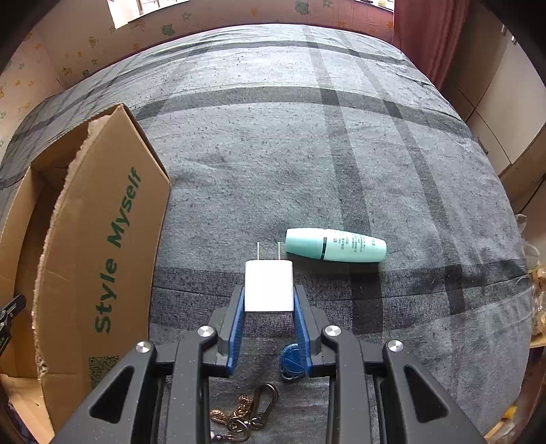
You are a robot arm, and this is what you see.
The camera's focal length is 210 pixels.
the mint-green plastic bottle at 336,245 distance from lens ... 16.3 cm
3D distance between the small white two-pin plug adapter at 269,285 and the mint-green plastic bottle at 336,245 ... 7.5 cm
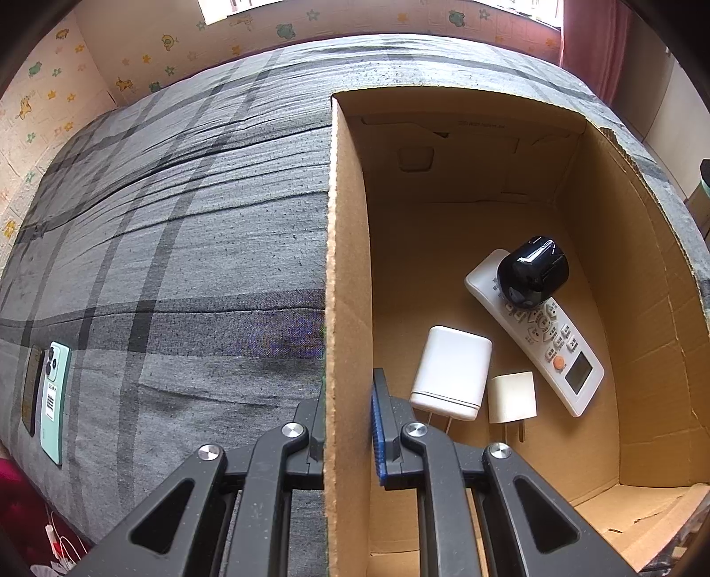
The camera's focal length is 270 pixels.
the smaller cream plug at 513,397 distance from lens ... 13.7 cm
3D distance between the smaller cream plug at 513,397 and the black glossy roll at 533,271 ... 7.5 cm
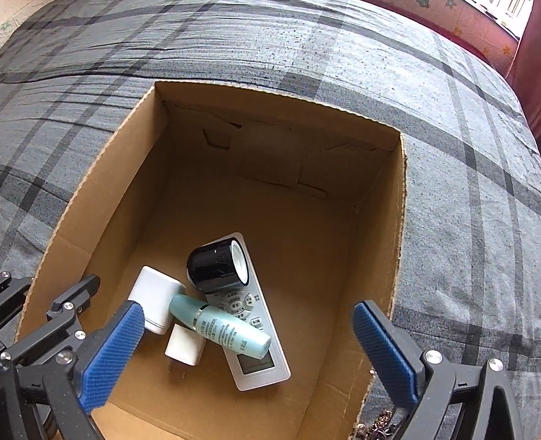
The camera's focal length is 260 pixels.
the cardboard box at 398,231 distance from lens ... 14.4 cm
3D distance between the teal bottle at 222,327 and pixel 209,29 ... 56.7 cm
